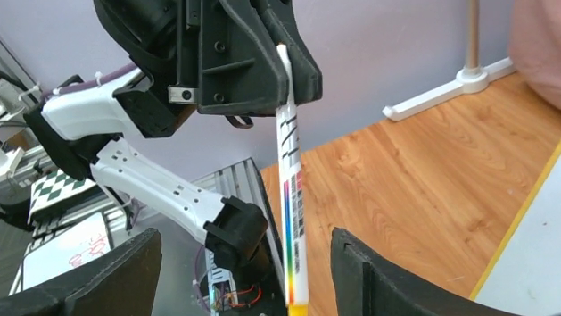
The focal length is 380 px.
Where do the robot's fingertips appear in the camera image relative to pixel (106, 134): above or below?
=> below
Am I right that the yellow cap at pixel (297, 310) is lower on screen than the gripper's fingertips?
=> yes
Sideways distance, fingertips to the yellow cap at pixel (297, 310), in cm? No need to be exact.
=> right: 2 cm
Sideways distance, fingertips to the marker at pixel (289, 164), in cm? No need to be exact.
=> right: 2 cm
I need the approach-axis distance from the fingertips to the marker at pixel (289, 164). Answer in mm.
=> 39 mm
